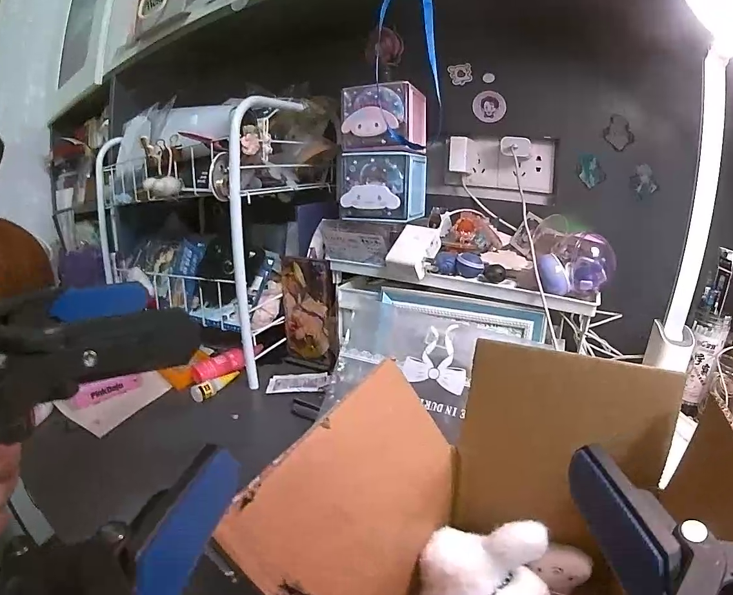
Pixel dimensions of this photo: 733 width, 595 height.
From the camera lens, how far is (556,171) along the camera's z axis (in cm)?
49.9

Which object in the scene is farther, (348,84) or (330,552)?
(348,84)

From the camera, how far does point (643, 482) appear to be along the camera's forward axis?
0.17 m

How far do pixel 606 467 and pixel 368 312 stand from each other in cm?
37.0

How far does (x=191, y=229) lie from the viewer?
2.569ft

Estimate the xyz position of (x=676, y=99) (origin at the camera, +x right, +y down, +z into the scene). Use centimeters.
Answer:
(41.9, -29.4, 37.3)

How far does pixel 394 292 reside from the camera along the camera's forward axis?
0.45 meters

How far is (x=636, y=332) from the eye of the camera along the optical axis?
1.596 ft

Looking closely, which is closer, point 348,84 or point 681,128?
point 681,128

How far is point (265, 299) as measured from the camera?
0.53 metres

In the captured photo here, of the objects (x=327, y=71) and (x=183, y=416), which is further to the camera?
(x=327, y=71)

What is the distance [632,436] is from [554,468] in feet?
0.17

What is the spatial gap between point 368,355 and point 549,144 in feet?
1.29

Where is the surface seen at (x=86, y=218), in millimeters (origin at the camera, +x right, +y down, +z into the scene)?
(-637, -190, 719)

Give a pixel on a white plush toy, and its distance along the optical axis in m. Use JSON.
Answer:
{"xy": [488, 591], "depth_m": 0.161}

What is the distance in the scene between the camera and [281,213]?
0.69 meters

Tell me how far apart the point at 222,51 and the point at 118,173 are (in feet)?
0.88

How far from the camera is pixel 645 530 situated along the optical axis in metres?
0.06

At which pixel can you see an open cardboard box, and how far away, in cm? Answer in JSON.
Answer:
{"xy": [378, 495], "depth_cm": 17.0}
